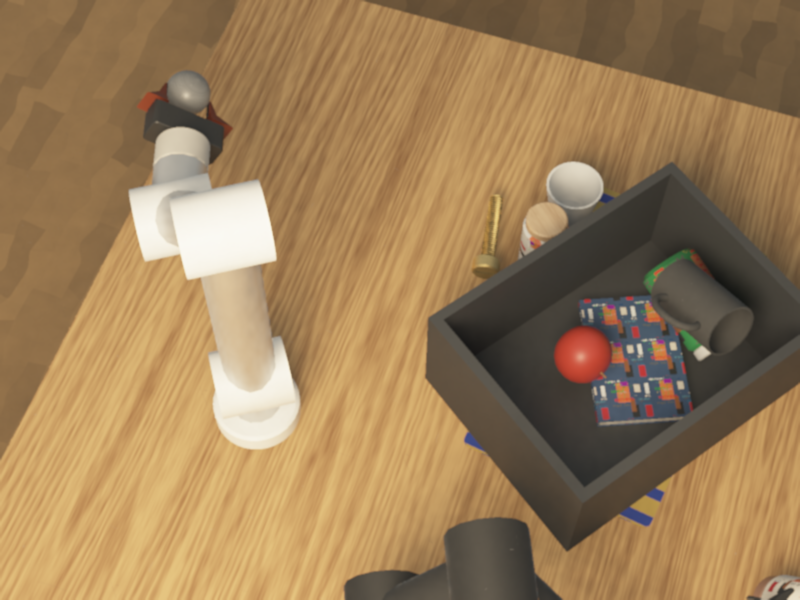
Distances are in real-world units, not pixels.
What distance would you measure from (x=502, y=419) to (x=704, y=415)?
0.788ft

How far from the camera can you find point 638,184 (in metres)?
1.841

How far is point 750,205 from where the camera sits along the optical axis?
6.663ft

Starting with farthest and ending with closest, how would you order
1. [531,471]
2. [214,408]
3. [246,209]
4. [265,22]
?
[265,22], [214,408], [531,471], [246,209]

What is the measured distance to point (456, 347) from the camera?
172.3 cm

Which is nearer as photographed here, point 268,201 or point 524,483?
point 524,483

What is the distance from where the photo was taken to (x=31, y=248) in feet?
9.803

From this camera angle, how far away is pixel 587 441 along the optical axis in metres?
1.844

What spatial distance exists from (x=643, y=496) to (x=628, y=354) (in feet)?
0.646

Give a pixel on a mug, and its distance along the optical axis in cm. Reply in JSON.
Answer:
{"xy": [700, 307], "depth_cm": 174.3}

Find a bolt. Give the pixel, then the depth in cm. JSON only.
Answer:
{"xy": [487, 256], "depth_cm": 194.3}

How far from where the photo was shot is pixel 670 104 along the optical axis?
6.950 feet

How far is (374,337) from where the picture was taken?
6.310 ft

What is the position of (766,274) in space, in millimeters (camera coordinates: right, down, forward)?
(463, -32, 1783)

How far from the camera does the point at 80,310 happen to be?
1942 mm

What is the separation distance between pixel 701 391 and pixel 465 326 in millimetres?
339

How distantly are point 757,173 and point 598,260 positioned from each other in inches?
12.29

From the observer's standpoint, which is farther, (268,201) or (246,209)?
(268,201)

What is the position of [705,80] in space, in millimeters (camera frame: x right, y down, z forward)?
(696, -500, 3214)
